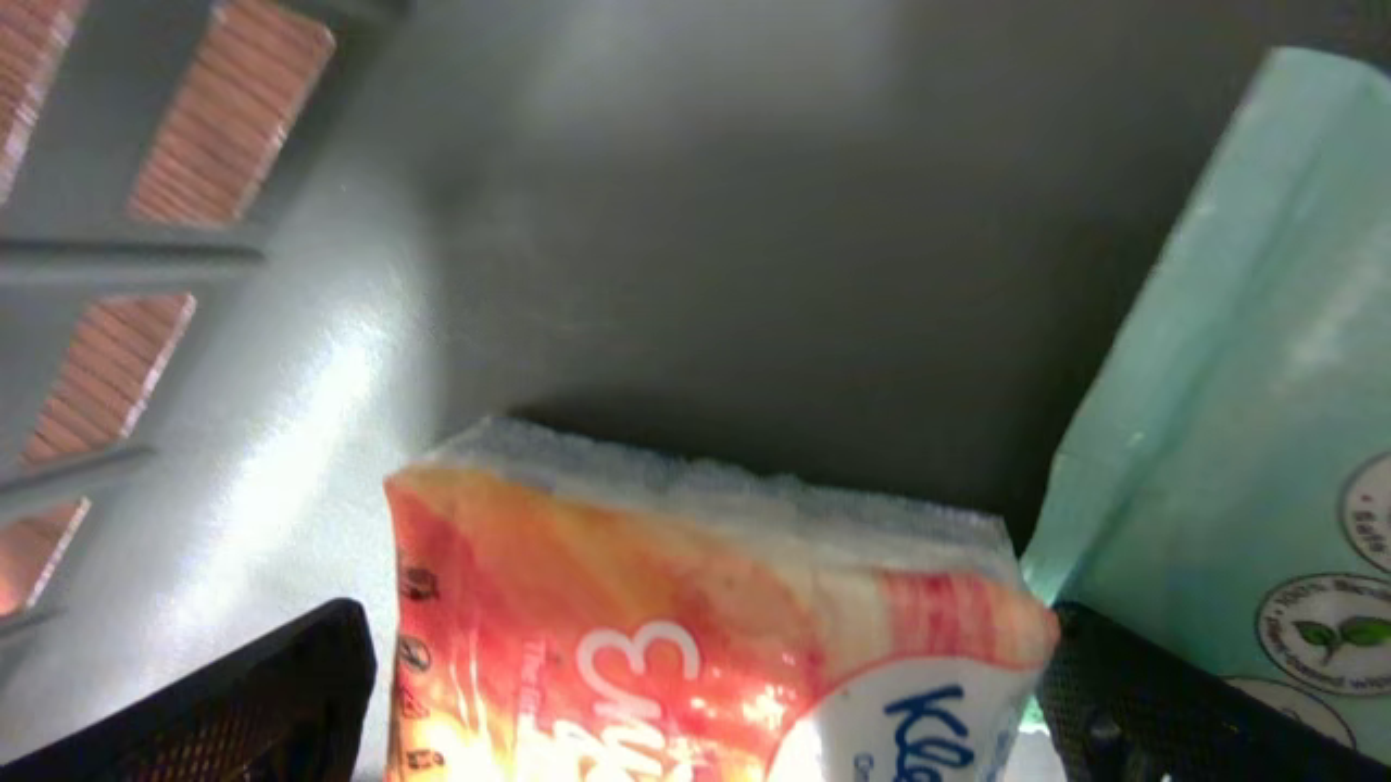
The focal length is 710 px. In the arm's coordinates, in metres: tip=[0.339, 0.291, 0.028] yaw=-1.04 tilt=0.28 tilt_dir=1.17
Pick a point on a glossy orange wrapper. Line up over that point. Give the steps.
Glossy orange wrapper: pixel (683, 620)
Spot straight below the gripper: (693, 641)
Offset right in the image: about 0.002 m
Offset up in the image: about 0.015 m
Image right, in the arm's axes = (cos(yaw), sin(yaw)) = (cos(-1.04), sin(-1.04)) = (0.506, -0.862)
Image up, in the arm's axes = (-sin(yaw), cos(yaw)) = (0.862, 0.506)
Move = offset right * image right + offset up * image up = 0.002 * (0.506, -0.862) + 0.015 * (0.862, 0.506) = (0.014, 0.006) m
Goal = tip + move = (0.339, 0.291) + (0.014, 0.006) = (0.353, 0.297) m
Distance to move = sqrt(0.014^2 + 0.006^2) = 0.015 m
Lined up before moving (within 0.02 m)? 0.015 < 0.02, so yes
